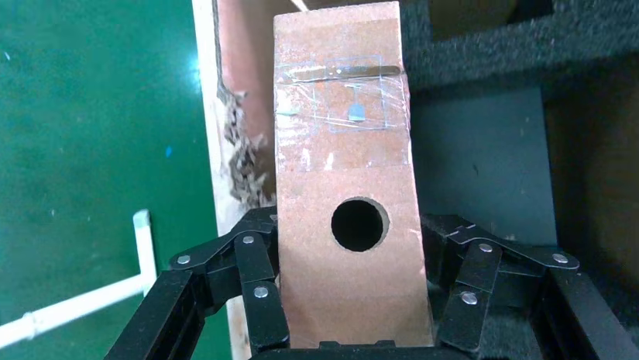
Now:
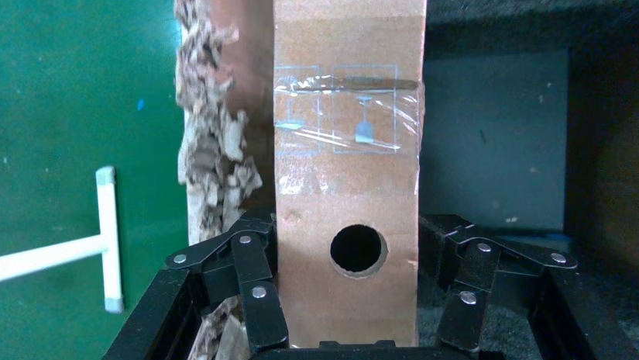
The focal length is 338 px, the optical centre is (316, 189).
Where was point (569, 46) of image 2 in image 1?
[539, 89]
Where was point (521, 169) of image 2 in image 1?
[512, 195]
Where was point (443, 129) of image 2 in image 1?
[440, 166]
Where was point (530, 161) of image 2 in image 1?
[519, 188]
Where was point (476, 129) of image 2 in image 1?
[469, 164]
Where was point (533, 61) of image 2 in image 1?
[510, 103]
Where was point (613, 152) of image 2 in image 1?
[590, 175]
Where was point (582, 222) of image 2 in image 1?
[574, 237]
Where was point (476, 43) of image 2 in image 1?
[458, 94]
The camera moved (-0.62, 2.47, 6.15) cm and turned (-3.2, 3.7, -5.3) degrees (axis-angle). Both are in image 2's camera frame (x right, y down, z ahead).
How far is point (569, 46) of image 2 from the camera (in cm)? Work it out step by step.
In image 1: (539, 89)
Lens distortion: small
Without the rotation = (539, 89) rotated by (3.2, -3.7, 5.3) degrees = (521, 92)
Disparity in x = 521 − 569 = -48 px
Pixels from centre = 521 − 316 = 205 px
Depth = (focal length × move right − pixels from centre × move ahead) ÷ disparity = (338 × (-0.62) − 205 × 6.15) ÷ (-48) = (-209.56 − 1260.75) ÷ (-48) = -1470.31 ÷ (-48) = 30.6 cm
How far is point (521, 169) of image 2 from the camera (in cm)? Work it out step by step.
In image 1: (512, 195)
Lens distortion: small
Without the rotation = (512, 195) rotated by (3.2, -3.7, 5.3) degrees = (483, 193)
Disparity in x = 483 − 521 = -38 px
Pixels from centre = 483 − 316 = 167 px
Depth = (focal length × move right − pixels from centre × move ahead) ÷ disparity = (338 × (-0.62) − 167 × 6.15) ÷ (-38) = (-209.56 − 1027.05) ÷ (-38) = -1236.61 ÷ (-38) = 32.5 cm
